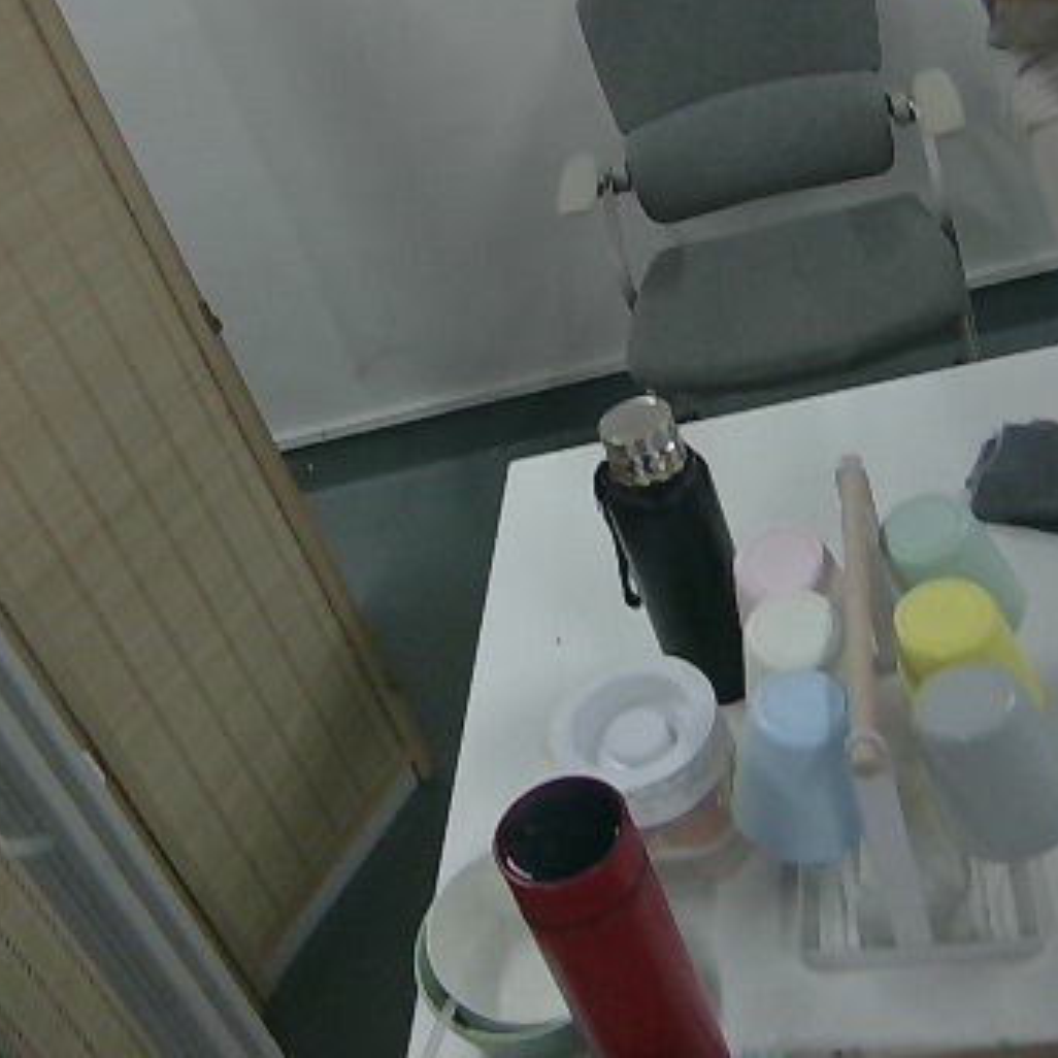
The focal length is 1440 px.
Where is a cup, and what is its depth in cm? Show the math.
Location: (1000, 778)
Edge pixels: (942, 669), (1040, 852)
Span in the image = sqrt((1040 - 942)^2 + (852 - 669)^2) = 208 px
Real span ≈ 10.6 cm
Distance from the camera = focal length * real span / span in the image = 1440 * 10.6 / 208 = 73.4 cm
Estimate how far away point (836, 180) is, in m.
2.205
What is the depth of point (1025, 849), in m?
0.756
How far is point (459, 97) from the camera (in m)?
2.432
